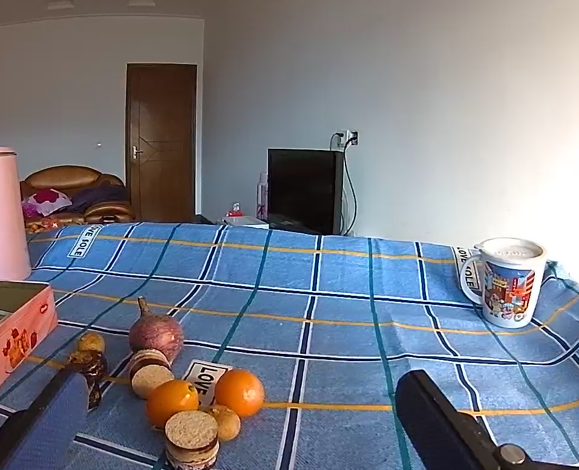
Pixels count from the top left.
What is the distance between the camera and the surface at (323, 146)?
approximately 2.148 meters
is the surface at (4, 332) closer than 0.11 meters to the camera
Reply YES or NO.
NO
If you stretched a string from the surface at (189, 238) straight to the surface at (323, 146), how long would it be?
approximately 1.697 meters
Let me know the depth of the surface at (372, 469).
approximately 0.198 meters
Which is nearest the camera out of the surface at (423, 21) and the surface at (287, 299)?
the surface at (287, 299)
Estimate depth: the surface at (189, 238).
approximately 0.576 meters
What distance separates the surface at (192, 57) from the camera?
approximately 4.295 meters
